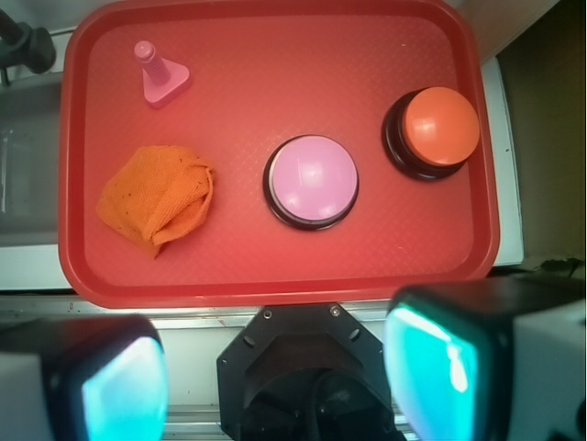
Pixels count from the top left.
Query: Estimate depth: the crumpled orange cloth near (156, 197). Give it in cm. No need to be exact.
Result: Roughly 25cm.
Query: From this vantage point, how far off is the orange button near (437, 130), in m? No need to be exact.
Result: Roughly 0.26m.
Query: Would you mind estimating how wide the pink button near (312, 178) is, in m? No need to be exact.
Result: Roughly 0.08m.
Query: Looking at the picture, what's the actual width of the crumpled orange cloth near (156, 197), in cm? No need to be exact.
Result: Roughly 10cm.
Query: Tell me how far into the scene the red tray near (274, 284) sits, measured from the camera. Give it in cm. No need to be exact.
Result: Roughly 28cm.
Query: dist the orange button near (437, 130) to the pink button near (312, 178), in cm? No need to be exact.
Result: Roughly 12cm.
